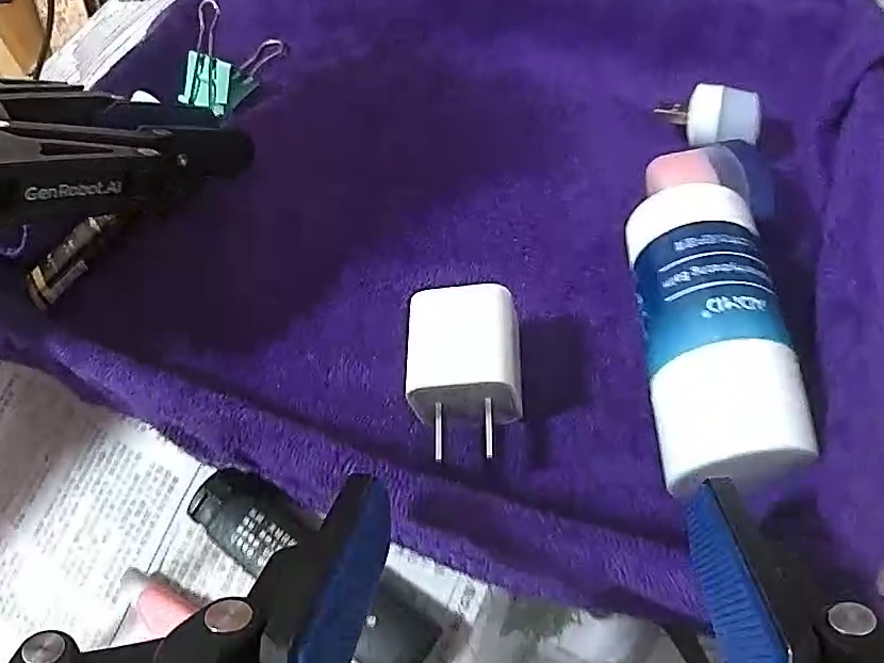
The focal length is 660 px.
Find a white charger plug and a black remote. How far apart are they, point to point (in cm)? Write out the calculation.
White charger plug: pixel (460, 360), depth ≈ 15.6 cm
Black remote: pixel (256, 524), depth ≈ 15.9 cm
Gap across the image ≈ 7.3 cm
Depth gap = 15.9 - 15.6 = 0.3 cm
Total distance = √(gap across the image² + depth gap²) = √(7.3² + 0.3²) = 7.3 cm
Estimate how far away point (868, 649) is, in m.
0.067
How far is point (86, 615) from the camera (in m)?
0.155
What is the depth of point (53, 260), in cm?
21.8
